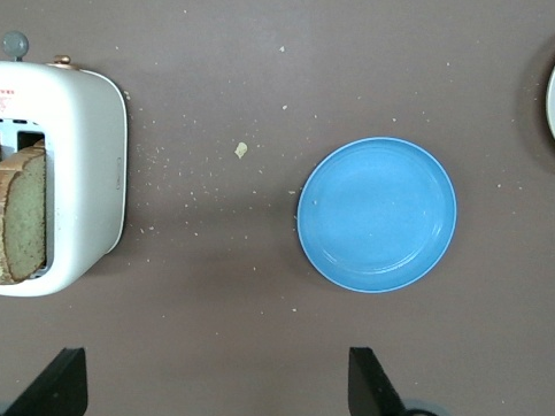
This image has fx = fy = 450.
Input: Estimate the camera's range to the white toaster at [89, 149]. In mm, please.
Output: 408
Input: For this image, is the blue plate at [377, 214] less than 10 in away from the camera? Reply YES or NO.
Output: NO
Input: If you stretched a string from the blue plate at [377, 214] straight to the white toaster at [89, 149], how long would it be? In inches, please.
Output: 14.0
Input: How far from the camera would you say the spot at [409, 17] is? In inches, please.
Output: 20.9
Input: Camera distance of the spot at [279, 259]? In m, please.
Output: 0.589
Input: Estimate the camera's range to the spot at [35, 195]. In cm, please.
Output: 37.5
